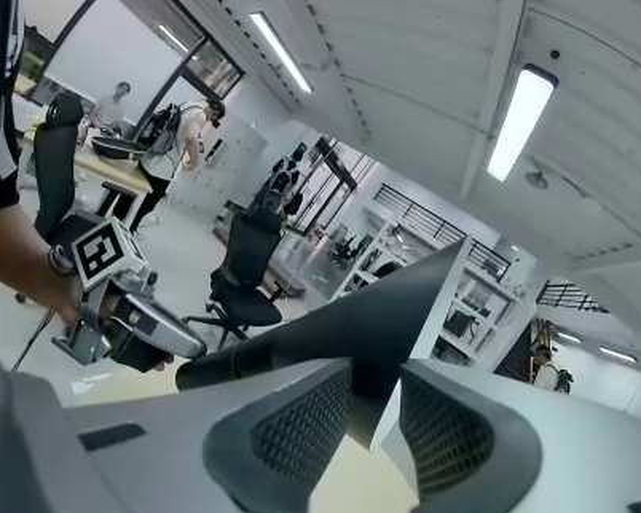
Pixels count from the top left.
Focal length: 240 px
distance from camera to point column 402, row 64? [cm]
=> From the viewpoint of this photo, point column 402, row 64 is 172 cm away.
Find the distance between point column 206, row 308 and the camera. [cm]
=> From where the picture was taken, point column 206, row 308 is about 232 cm away.
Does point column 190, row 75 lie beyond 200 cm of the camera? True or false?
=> True.
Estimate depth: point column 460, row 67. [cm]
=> The estimated depth of point column 460, row 67 from the camera is 132 cm.
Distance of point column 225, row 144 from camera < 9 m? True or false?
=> True.
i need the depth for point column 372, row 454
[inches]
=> Relative to the camera, point column 372, row 454 sits at a depth of 30 in.
